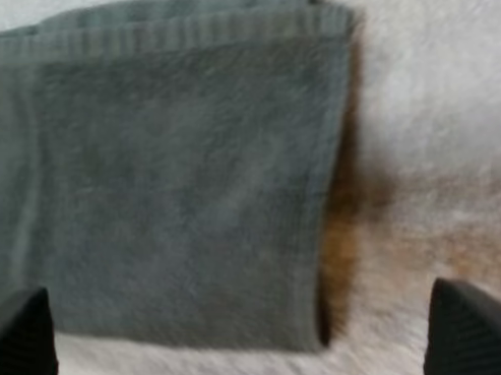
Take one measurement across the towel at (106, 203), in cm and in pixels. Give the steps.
Actual span ≈ 15.5 cm
Opposite edges: (102, 336), (113, 5)
Span in pixels = √((113 − 102)² + (336 − 5)²) = 331 px
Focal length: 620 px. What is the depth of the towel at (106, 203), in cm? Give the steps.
Distance from the camera = focal length × actual span / span in pixels = 620 × 15.5 / 331 = 29.0 cm
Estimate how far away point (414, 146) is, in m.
0.214
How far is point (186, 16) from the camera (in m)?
0.268
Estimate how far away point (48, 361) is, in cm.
10.3
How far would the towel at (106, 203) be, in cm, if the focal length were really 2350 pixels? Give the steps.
Distance from the camera = focal length × actual span / span in pixels = 2350 × 15.5 / 331 = 110.0 cm
